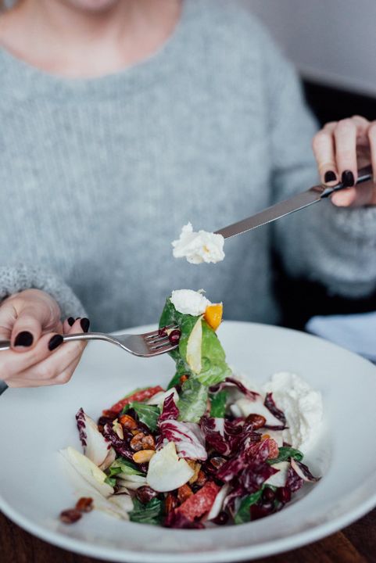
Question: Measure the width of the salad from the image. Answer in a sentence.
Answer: It's about 0.158 meters across.

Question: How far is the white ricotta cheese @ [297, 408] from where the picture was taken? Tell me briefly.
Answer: Close to 0.659 meters.

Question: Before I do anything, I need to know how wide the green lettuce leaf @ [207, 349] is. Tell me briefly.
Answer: Just about 0.049 meters.

